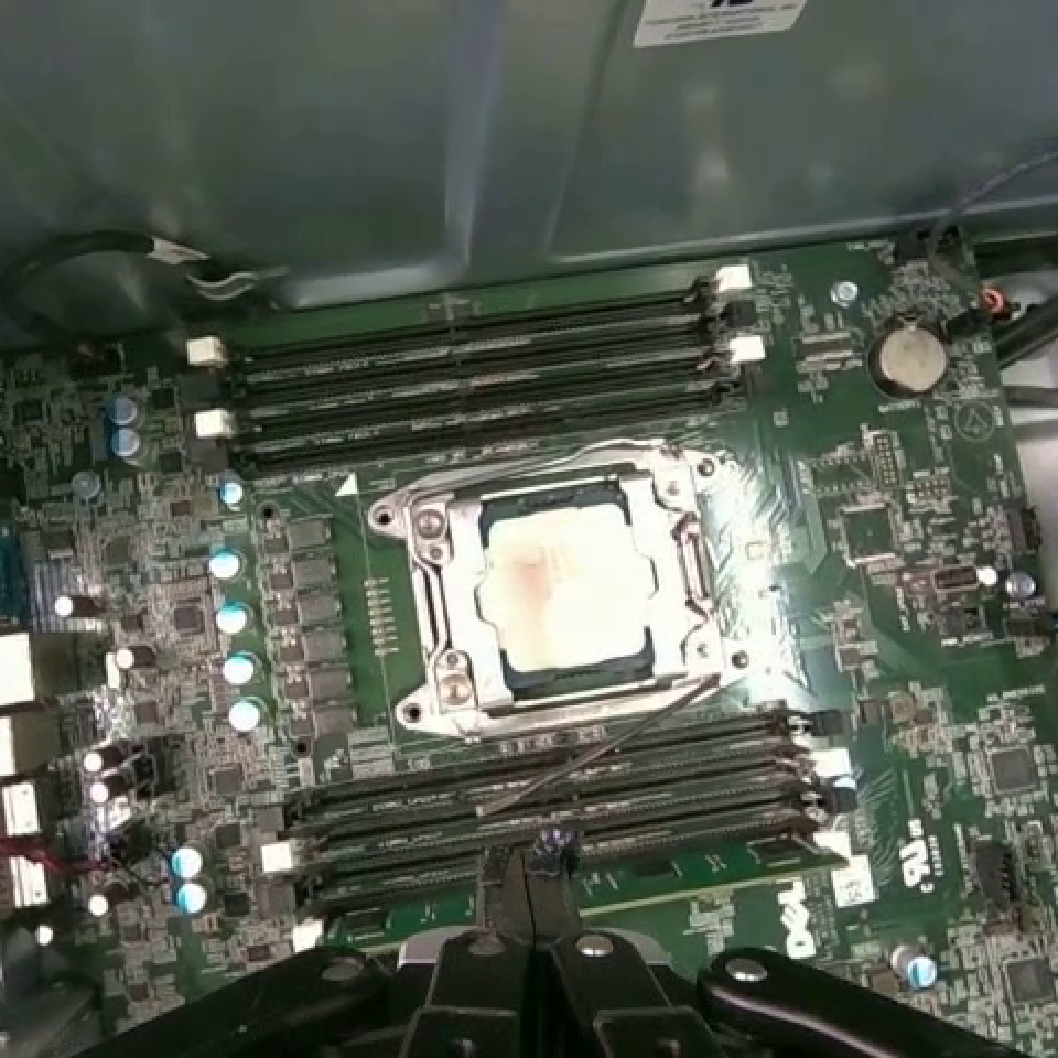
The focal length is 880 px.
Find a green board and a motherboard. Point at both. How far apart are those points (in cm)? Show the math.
Green board: at (862, 508), depth ~ 25.7 cm
Motherboard: at (382, 556), depth ~ 24.8 cm
Difference across the image ~ 14.2 cm
Depth difference = 25.7 - 24.8 = 0.9 cm
Distance = sqrt(difference across the image**2 + depth difference**2) = sqrt(14.2**2 + 0.9**2) = 14.2 cm
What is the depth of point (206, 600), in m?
0.24
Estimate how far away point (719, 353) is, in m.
0.25
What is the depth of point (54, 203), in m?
0.18
